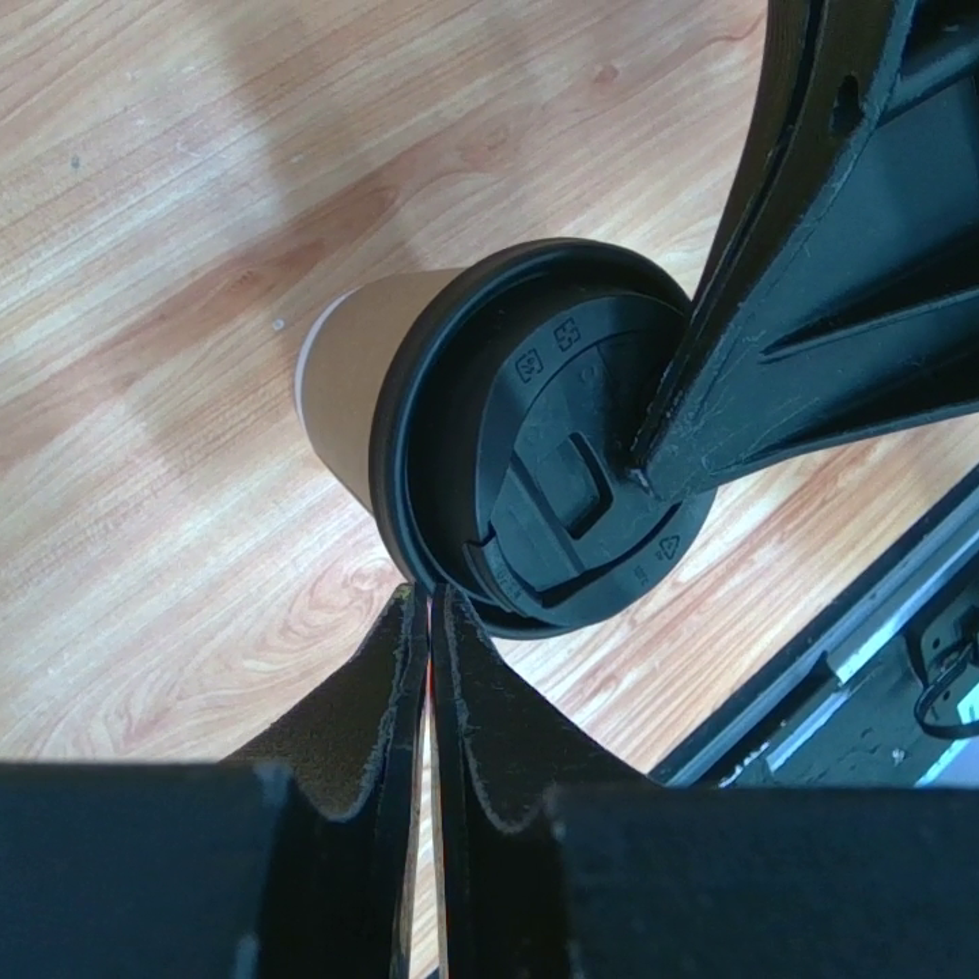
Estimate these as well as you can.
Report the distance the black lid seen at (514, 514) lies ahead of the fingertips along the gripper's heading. 2.8 cm
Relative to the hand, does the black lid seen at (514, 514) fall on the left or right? right
